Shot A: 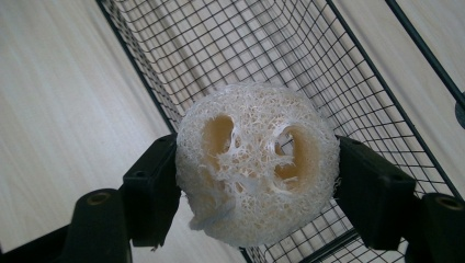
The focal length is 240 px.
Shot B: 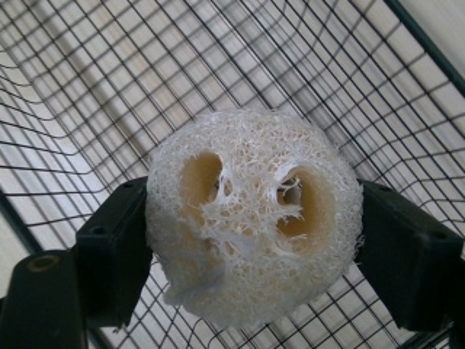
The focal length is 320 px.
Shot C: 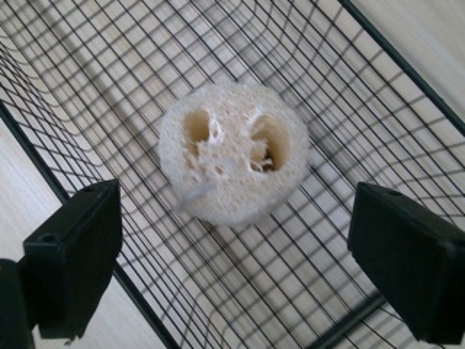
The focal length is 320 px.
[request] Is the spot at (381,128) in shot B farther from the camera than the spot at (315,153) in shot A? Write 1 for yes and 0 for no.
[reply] 1
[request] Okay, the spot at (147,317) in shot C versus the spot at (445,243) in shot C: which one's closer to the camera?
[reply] The spot at (445,243) in shot C.
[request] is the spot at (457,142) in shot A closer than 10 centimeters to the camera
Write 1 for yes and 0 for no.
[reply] 0
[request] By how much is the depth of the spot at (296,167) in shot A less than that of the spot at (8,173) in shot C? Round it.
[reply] 12 centimeters.
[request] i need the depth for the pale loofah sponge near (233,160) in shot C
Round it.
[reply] 12 centimeters.
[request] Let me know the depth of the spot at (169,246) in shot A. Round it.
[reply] 24 centimeters.
